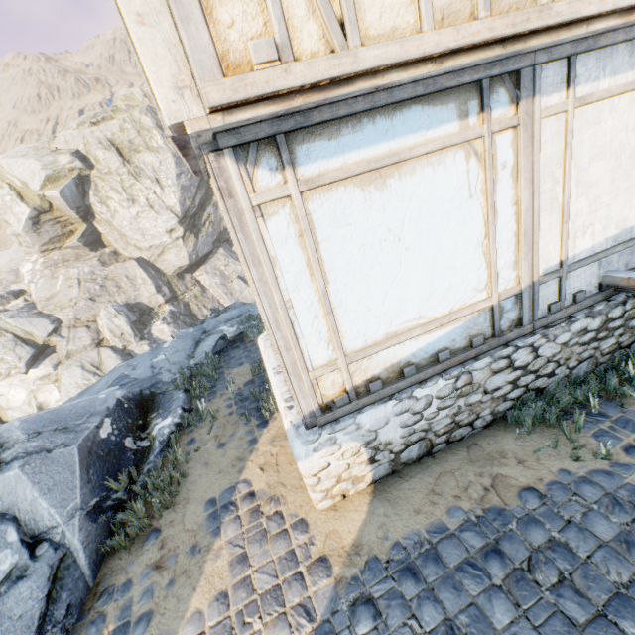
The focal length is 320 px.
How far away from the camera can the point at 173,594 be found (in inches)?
132

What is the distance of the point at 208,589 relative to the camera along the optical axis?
331cm

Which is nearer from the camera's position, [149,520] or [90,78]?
[149,520]

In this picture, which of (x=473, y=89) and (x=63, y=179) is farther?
(x=63, y=179)

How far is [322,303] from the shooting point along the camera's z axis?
10.2 feet

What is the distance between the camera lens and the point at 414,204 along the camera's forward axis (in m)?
3.10

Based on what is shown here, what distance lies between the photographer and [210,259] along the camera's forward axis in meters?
32.5

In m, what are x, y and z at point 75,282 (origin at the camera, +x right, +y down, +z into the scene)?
(-21.20, -3.09, 27.86)

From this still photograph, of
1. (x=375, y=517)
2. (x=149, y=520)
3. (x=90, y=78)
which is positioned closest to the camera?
(x=375, y=517)

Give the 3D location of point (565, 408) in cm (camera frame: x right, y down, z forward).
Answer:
(321, 118, 412)

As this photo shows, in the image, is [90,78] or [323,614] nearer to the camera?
[323,614]

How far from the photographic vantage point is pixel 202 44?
1.75 meters

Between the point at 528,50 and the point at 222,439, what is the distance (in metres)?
6.01

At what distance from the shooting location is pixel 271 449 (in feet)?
15.9

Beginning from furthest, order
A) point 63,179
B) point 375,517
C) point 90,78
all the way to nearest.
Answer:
point 90,78
point 63,179
point 375,517

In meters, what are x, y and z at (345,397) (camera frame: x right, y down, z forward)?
(0.32, 0.89, 3.54)

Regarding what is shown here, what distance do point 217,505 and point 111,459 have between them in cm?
196

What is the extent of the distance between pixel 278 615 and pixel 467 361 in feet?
10.8

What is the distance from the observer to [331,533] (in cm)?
349

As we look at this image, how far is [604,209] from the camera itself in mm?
3842

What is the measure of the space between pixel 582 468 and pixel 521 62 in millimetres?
4100

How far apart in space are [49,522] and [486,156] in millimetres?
6352

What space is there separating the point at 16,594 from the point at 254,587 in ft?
8.12
